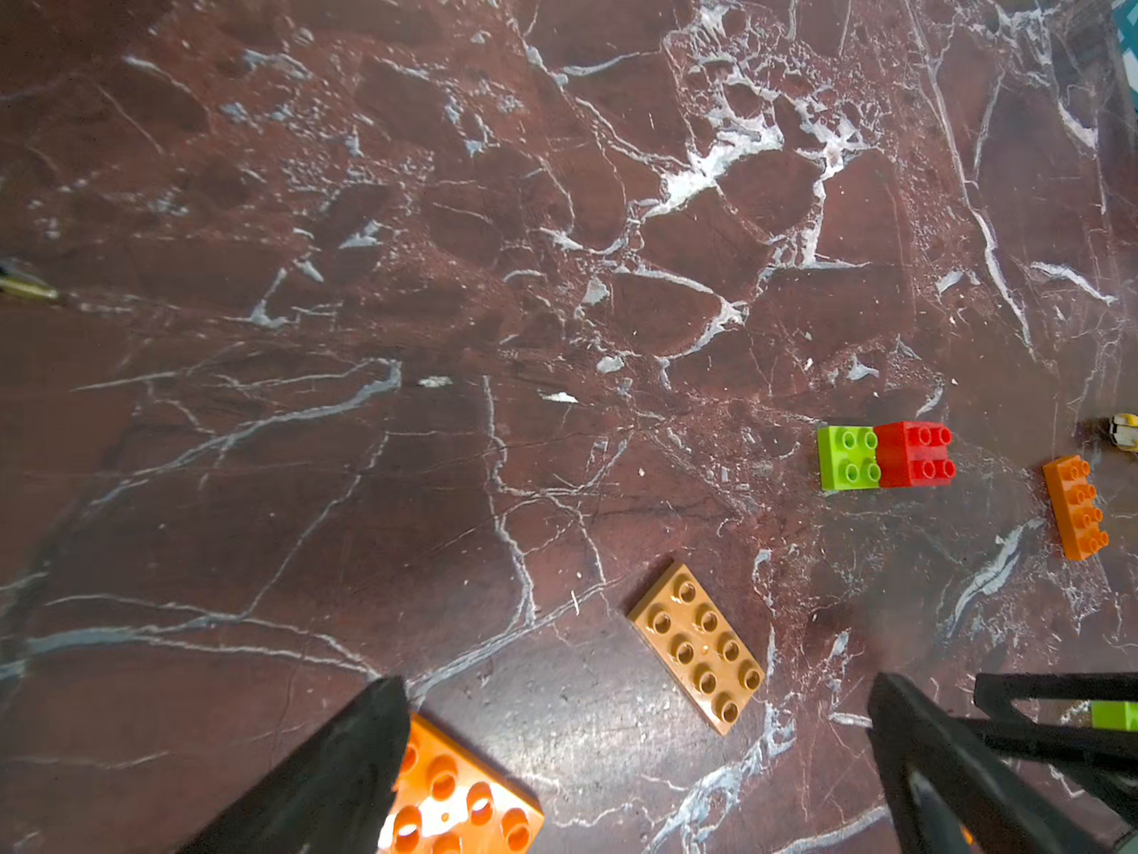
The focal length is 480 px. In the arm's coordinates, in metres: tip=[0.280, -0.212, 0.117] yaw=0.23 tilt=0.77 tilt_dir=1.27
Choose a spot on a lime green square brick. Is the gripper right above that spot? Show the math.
Lime green square brick: at (848, 467)
Spot straight below the gripper: (520, 610)
Gap right in the picture: about 0.162 m
Gap up in the picture: about 0.057 m
Picture right, in the arm's axes = (cos(yaw), sin(yaw)) = (cos(0.23), sin(0.23)) = (0.974, 0.228)
Picture up, in the arm's axes = (-sin(yaw), cos(yaw)) = (-0.228, 0.974)
Move = gap right * picture right + gap up * picture up = 0.162 * (0.974, 0.228) + 0.057 * (-0.228, 0.974) = (0.145, 0.092) m
Target = tip + move = (0.280, -0.212) + (0.145, 0.092) = (0.425, -0.120) m
Length of the move = sqrt(0.145^2 + 0.092^2) = 0.172 m
Lined up (within 0.02 m)? 0.172 >= 0.02, so no
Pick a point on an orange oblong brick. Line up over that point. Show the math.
Orange oblong brick: at (1086, 538)
Spot straight below the gripper: (520, 610)
Gap right in the picture: about 0.390 m
Gap up in the picture: about 0.017 m
Picture right, in the arm's axes = (cos(yaw), sin(yaw)) = (cos(0.23), sin(0.23)) = (0.974, 0.228)
Picture up, in the arm's axes = (-sin(yaw), cos(yaw)) = (-0.228, 0.974)
Move = gap right * picture right + gap up * picture up = 0.390 * (0.974, 0.228) + 0.017 * (-0.228, 0.974) = (0.376, 0.105) m
Target = tip + move = (0.280, -0.212) + (0.376, 0.105) = (0.656, -0.107) m
Length of the move = sqrt(0.376^2 + 0.105^2) = 0.390 m
Already lined up (within 0.02 m)? 0.390 >= 0.02, so no
